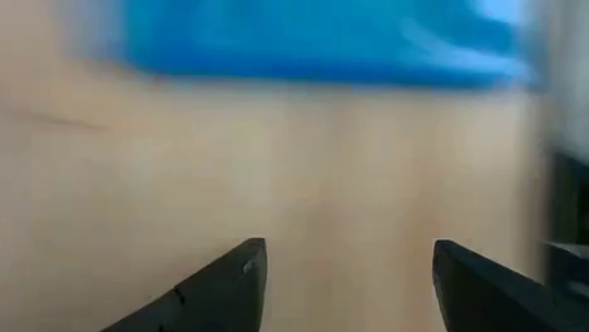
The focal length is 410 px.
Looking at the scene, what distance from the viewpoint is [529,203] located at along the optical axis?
0.202 m

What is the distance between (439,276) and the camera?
9.9 cm

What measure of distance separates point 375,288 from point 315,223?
0.037 metres

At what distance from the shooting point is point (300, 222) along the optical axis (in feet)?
0.469

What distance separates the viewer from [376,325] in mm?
152

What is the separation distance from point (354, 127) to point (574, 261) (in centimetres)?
13.1

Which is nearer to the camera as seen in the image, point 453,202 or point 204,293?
point 204,293

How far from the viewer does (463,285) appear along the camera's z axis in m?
0.086

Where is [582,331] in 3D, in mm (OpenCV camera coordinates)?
(43, 25, 57)

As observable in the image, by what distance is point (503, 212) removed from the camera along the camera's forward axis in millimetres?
194

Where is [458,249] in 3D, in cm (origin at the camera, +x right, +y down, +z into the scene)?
(3.9, 2.0, 9.5)

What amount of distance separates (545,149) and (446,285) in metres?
0.149

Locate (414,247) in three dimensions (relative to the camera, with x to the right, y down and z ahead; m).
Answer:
(0.049, 0.034, 0.163)

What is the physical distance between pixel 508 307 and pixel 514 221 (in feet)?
0.487

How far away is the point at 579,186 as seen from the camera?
187mm

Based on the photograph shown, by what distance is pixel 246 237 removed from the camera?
136 mm

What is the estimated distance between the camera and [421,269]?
0.164 metres

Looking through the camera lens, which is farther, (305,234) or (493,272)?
(305,234)

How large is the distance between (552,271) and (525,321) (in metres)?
0.162

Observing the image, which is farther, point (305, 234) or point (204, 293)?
point (305, 234)

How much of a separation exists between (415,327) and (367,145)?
77 mm
